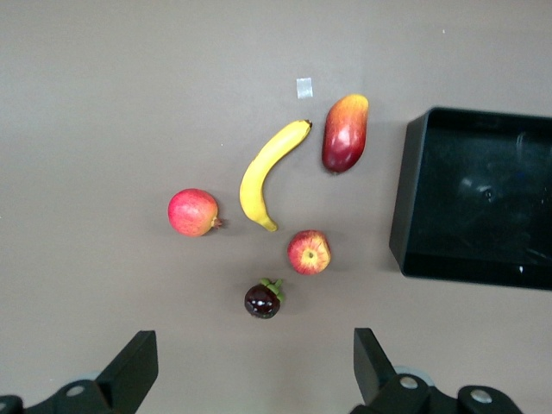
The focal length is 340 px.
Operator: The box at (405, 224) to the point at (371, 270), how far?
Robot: 143 millimeters
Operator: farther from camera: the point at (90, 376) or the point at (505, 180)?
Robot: the point at (90, 376)
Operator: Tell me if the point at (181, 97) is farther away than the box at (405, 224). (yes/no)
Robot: yes
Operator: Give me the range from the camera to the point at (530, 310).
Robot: 587 millimeters
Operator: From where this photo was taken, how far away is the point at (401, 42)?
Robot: 516 millimeters
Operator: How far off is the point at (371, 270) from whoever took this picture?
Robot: 586 millimeters
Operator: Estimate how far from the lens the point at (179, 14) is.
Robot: 521 millimeters
